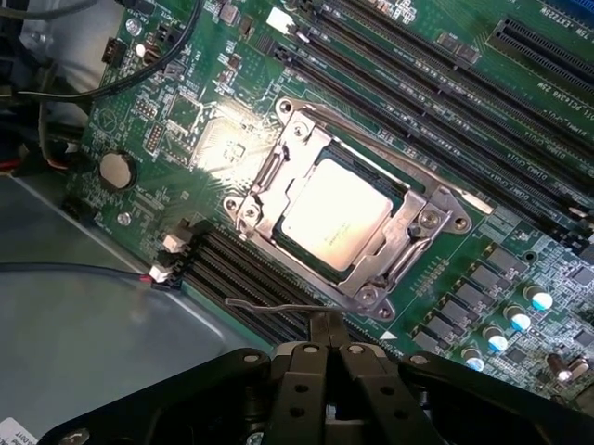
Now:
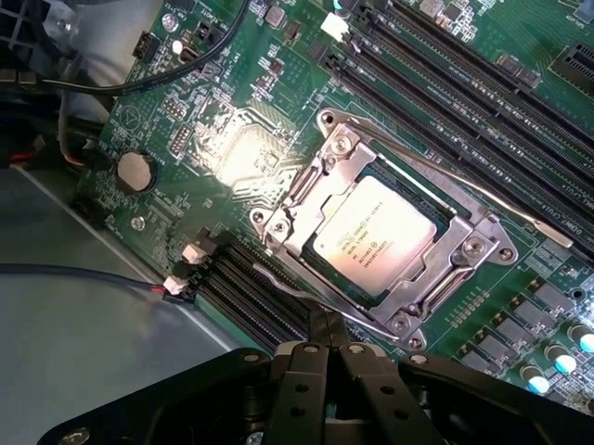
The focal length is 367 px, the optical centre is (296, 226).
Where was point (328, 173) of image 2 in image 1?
[289, 159]
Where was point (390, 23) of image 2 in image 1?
[335, 11]
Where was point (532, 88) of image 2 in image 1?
[471, 63]
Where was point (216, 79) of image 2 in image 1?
[181, 77]
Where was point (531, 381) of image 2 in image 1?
[491, 340]
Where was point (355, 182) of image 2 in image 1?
[315, 165]
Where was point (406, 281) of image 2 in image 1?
[369, 255]
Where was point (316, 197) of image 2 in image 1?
[280, 182]
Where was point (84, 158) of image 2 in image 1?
[68, 161]
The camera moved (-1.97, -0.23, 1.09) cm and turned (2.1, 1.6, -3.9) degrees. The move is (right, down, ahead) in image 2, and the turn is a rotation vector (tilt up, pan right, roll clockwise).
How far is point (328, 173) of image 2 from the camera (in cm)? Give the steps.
Same point in image 1: (289, 159)
Lens distortion: small
Without the rotation = (289, 159) rotated by (-2.1, -1.6, 3.9) degrees = (283, 172)
Disparity in x = 283 - 328 = -45 px
Pixels from centre = 283 - 296 = -13 px
Depth = (focal length * move right - pixels from centre * move ahead) / disparity = (367 * (-1.97) - (-13) * 1.09) / (-45) = (-722.99 - (-14.17)) / (-45) = -708.82 / (-45) = 15.8 cm
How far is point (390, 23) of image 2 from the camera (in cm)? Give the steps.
Same point in image 1: (335, 11)
Lens distortion: small
Without the rotation = (335, 11) rotated by (-2.1, -1.6, 3.9) degrees = (338, 32)
Disparity in x = 338 - 390 = -52 px
Pixels from centre = 338 - 296 = 42 px
Depth = (focal length * move right - pixels from centre * move ahead) / disparity = (367 * (-1.97) - 42 * 1.09) / (-52) = (-722.99 - 45.78) / (-52) = -768.77 / (-52) = 14.8 cm
